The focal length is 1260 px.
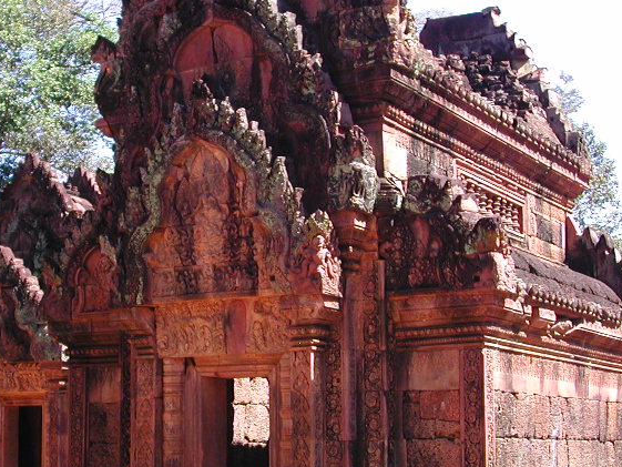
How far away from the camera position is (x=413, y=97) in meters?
10.7

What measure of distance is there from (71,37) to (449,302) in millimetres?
20987

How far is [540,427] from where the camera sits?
35.4ft

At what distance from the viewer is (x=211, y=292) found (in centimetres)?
1014

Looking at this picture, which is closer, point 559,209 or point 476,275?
point 476,275

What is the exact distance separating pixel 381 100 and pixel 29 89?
1871 cm

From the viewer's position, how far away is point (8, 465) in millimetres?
18501

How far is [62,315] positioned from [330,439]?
306cm

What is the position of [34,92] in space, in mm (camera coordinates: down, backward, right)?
(-3111, -27714, -6095)

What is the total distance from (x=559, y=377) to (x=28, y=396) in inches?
364

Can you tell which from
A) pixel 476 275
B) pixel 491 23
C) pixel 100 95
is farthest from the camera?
pixel 491 23

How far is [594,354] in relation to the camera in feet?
40.7

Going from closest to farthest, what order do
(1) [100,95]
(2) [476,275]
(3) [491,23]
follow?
(2) [476,275], (1) [100,95], (3) [491,23]

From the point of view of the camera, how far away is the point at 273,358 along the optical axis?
1010 cm

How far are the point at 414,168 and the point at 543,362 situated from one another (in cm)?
203

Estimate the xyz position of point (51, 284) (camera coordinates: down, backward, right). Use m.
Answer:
(0.47, -11.61, -2.41)

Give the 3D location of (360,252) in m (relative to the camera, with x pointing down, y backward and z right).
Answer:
(0.15, -10.08, 0.40)

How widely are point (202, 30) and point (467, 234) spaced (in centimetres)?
298

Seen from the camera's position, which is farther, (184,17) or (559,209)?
(559,209)

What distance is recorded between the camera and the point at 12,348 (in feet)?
58.7

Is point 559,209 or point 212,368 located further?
point 559,209

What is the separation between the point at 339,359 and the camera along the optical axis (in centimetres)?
986

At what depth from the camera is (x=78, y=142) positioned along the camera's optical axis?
28.6 meters
